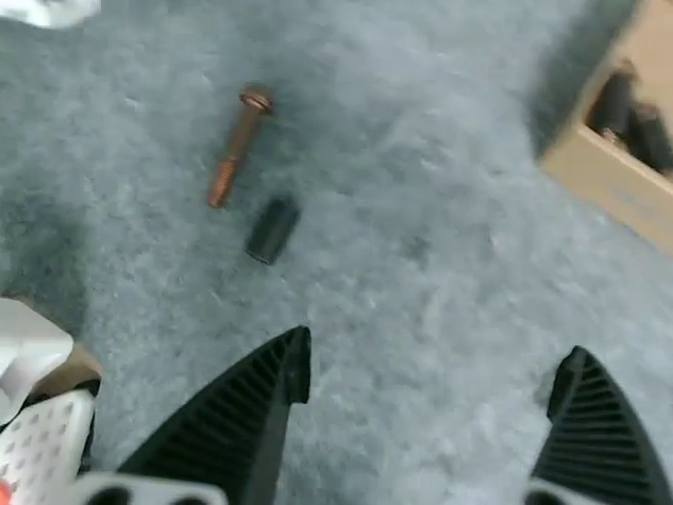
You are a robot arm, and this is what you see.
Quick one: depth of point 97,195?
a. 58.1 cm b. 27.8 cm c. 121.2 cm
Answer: b
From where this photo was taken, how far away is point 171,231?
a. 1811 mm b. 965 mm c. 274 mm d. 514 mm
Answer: c
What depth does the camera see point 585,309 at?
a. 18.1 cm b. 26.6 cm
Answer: b
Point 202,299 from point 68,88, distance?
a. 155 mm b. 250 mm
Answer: a
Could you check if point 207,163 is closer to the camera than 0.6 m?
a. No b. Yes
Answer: b
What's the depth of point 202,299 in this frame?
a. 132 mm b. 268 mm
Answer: b
